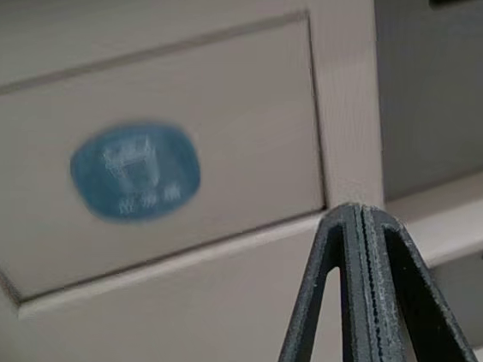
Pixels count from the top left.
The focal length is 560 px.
### Tell me how wide the round blue bin sticker is. [millimeters] Leave out the unit.
99

### From the camera, how far is the round blue bin sticker (millimeters)? Leave out the unit.
445

